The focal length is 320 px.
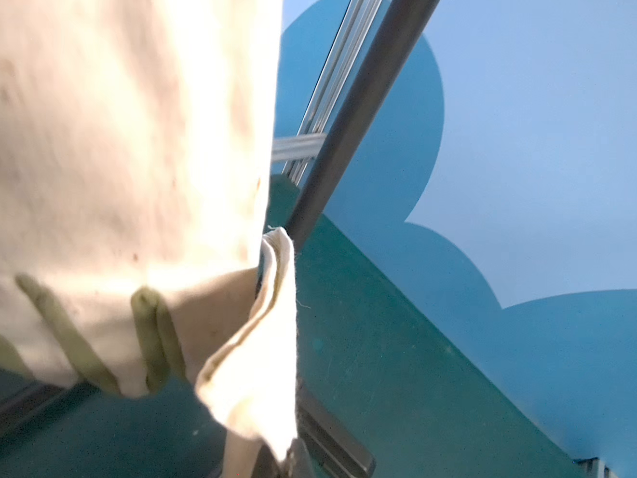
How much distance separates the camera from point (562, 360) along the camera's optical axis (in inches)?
21.55

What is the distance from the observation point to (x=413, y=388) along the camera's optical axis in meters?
0.461

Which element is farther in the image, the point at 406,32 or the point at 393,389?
the point at 393,389

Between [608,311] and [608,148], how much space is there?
21.0 centimetres

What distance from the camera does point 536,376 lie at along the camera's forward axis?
22.45 inches

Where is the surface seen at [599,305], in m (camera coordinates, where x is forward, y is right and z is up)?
(0.508, 0.394, -0.090)

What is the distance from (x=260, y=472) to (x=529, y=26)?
0.577 m

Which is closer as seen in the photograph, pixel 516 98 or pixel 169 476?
pixel 169 476

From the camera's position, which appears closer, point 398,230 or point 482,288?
point 482,288

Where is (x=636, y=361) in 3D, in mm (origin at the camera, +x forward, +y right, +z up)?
(500, 441, -162)

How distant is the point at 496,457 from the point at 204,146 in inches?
21.89

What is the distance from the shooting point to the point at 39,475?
219 mm

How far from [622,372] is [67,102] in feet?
2.267

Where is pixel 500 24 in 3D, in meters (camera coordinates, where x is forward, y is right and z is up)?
(0.490, 0.237, 0.265)

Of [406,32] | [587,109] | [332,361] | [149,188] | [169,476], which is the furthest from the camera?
[587,109]

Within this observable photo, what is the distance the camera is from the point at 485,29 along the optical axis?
1.644 ft

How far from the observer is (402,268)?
2.158 feet

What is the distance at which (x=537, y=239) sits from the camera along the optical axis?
52.8cm

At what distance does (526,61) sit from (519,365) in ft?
1.429

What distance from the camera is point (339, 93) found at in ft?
2.129

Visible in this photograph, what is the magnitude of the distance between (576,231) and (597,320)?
0.126 meters

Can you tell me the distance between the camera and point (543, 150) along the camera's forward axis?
498 millimetres

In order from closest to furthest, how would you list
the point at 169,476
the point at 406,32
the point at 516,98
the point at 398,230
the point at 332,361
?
the point at 406,32 < the point at 169,476 < the point at 332,361 < the point at 516,98 < the point at 398,230
